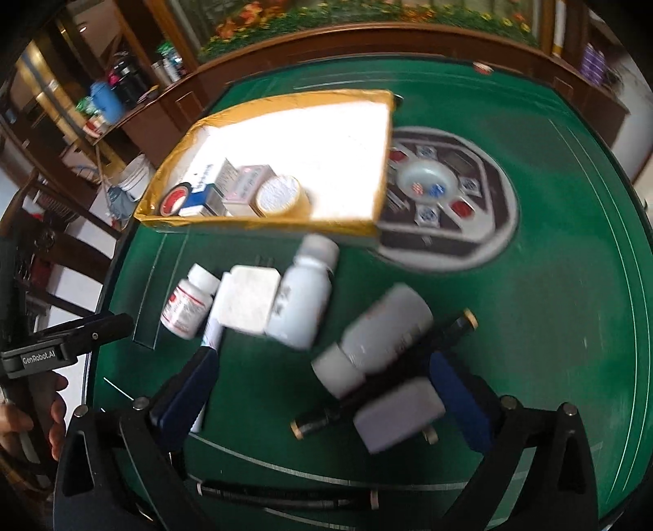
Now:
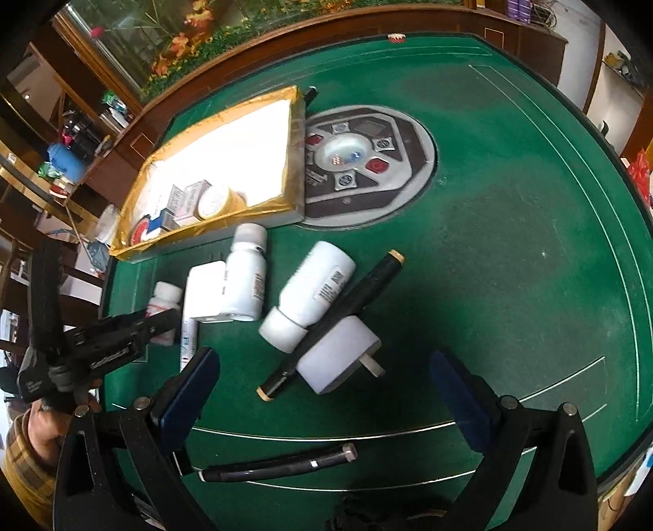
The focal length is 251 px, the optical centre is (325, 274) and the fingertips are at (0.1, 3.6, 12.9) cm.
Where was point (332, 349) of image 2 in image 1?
[395, 408]
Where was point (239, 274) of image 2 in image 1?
[302, 296]
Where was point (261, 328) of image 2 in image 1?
[315, 363]
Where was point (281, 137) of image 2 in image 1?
[374, 147]
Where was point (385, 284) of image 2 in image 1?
[451, 345]
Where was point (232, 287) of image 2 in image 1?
[291, 309]
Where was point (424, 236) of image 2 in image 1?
[495, 302]
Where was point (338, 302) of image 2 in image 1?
[406, 356]
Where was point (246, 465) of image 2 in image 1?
[256, 491]
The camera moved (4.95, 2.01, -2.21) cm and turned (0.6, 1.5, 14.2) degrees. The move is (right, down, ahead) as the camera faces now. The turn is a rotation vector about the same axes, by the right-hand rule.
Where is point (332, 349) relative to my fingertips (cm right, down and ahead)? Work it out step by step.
Same point in image 1: (395, 408)
Lens distortion: too large to triangulate
Estimated depth: about 13.9 cm
Right of the camera = (x - centre x) * depth / focal length = (332 - 325) * 13.9 / 251 = 0.4 cm
Down from the camera = (y - centre y) * depth / focal length = (349 - 274) * 13.9 / 251 = 4.2 cm
From the fingertips = (right, down, depth) - fingertips = (0.4, 4.2, 13.9) - (0.1, 3.6, 12.9) = (0.3, 0.6, 1.0) cm
Between the fingers? maybe
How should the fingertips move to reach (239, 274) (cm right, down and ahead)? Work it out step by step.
Same point in image 1: (302, 296)
Lens distortion: small
Without the rotation = (302, 296) rotated by (-0.6, -1.5, -14.2) degrees = (302, 304)
Shift in x = 302 - 239 = 63 px
Pixels from centre = 302 - 325 = -23 px
Depth = (focal length * move right - pixels from centre * move ahead) / shift = (251 * 4.95 - (-23) * (-2.21)) / 63 = (1242.45 - 50.83) / 63 = 1191.62 / 63 = 18.9 cm
Right of the camera: about -6.8 cm
Down from the camera: about 0.0 cm
From the fingertips = (right, down, depth) - fingertips = (-6.8, 0.0, 18.9) - (0.1, 3.6, 12.9) = (-6.9, -3.6, 6.0) cm
Between the fingers? no
